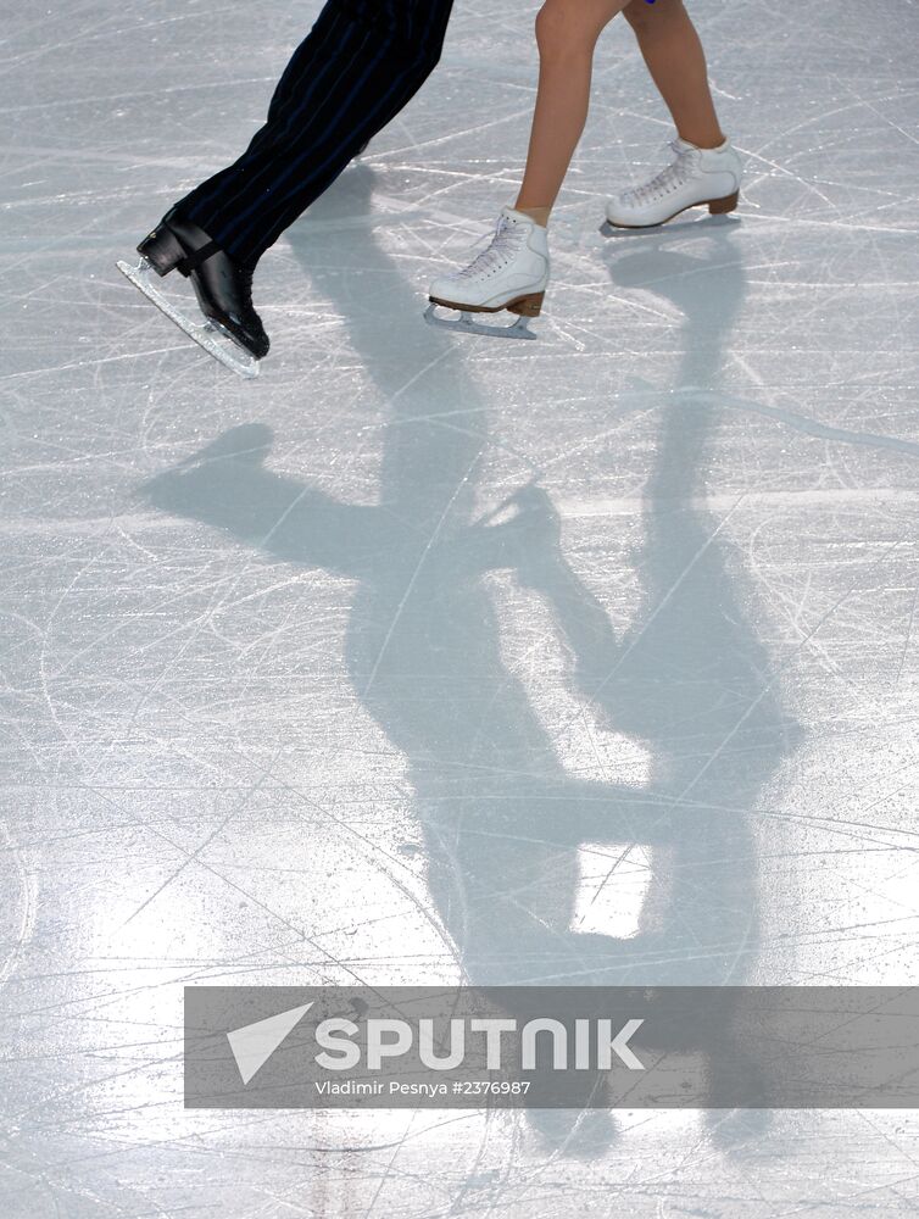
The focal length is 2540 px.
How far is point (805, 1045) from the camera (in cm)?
307.4
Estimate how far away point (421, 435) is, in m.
3.996
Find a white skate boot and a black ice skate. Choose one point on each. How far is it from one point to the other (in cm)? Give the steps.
White skate boot: pixel (681, 188), depth ~ 449.7 cm
Black ice skate: pixel (209, 291), depth ~ 404.0 cm
Gap across the image ~ 82.9 cm
Depth gap = 449.7 - 404.0 = 45.7 cm
Distance = sqrt(gap across the image**2 + depth gap**2) = sqrt(82.9**2 + 45.7**2) = 94.7 cm
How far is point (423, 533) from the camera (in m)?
3.782
